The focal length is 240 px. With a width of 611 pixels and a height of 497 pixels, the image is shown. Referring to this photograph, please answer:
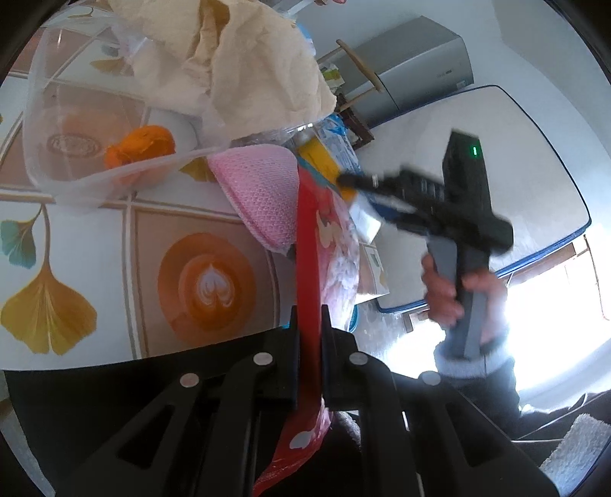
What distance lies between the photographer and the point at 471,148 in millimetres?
173

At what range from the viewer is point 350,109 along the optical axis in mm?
1207

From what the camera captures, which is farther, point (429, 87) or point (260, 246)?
point (429, 87)

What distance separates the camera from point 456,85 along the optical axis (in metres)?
1.330

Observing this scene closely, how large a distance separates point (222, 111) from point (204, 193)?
64 millimetres

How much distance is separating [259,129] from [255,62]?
57mm

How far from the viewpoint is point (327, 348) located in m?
0.088

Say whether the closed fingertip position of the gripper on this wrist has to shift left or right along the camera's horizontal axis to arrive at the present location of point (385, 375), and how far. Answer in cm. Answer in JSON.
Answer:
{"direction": "right", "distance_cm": 2.6}

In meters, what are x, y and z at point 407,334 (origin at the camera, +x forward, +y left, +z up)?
(1.817, -0.868, -0.656)

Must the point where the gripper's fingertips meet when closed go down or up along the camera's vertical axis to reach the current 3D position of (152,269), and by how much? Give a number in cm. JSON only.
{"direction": "up", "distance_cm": 2.9}

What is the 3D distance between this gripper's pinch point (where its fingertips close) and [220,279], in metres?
0.055

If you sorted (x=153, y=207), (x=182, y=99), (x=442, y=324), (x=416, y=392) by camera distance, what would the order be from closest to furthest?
(x=416, y=392)
(x=153, y=207)
(x=182, y=99)
(x=442, y=324)

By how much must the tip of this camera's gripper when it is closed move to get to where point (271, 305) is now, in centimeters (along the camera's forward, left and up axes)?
(2.5, 2.3, 0.3)

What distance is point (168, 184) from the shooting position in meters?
0.119

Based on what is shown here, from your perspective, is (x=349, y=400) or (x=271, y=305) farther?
(x=271, y=305)

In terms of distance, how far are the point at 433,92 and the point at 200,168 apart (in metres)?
2.229

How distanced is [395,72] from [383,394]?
2.013 metres

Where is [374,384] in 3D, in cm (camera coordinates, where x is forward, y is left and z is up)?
(6.4, -2.1, -4.0)

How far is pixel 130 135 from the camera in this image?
0.080 meters

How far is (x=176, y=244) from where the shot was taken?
113 mm

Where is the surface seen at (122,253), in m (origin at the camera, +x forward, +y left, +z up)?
(0.087, 0.088, 0.002)

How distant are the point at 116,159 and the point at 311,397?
0.145 metres

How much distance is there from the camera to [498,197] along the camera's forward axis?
110.4cm

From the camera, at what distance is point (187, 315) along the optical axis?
107 mm

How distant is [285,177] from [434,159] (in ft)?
5.404

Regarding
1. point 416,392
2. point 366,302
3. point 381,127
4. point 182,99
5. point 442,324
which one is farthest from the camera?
point 381,127

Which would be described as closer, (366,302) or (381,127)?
(366,302)
